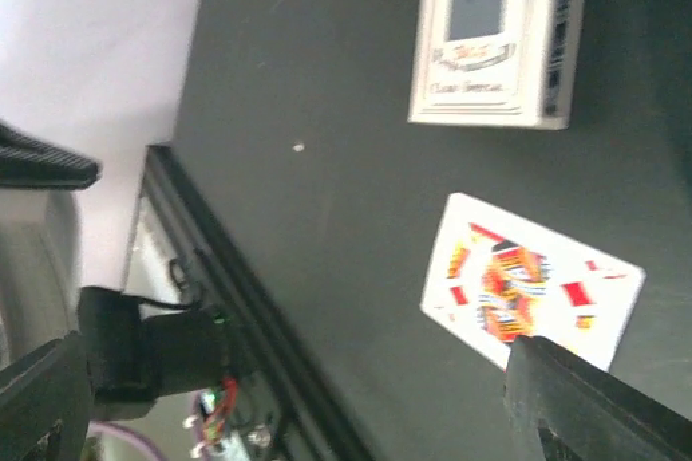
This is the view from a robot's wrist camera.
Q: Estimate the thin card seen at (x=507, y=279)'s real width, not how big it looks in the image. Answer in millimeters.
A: It measures about 87 mm.
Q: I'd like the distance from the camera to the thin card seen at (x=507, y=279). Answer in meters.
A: I'd estimate 0.218 m.
